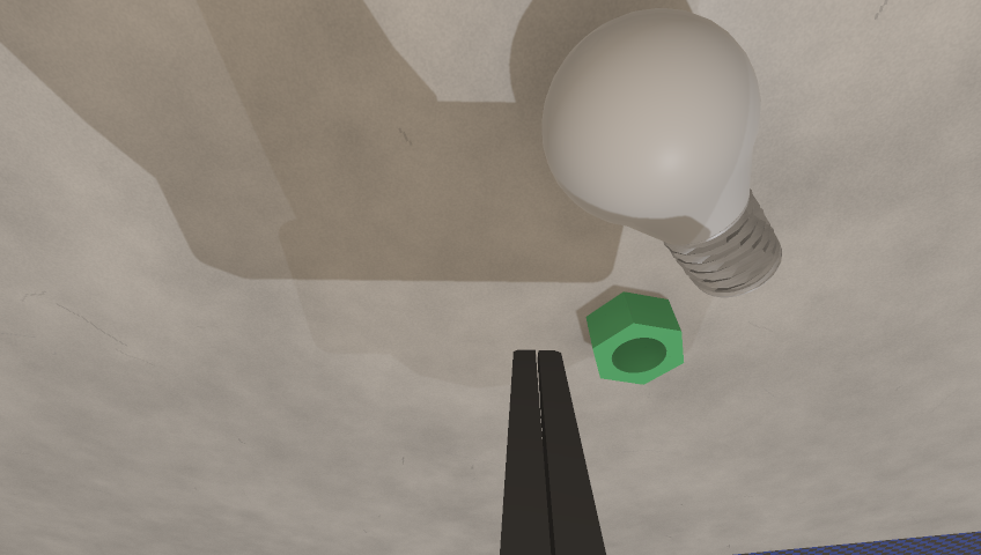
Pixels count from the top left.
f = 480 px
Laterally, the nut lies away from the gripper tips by 35 mm to the right.
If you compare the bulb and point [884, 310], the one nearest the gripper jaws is the bulb.
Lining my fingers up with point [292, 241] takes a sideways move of 84 mm to the left.
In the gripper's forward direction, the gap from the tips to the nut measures 22 mm.
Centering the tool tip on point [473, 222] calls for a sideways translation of 21 mm to the left.
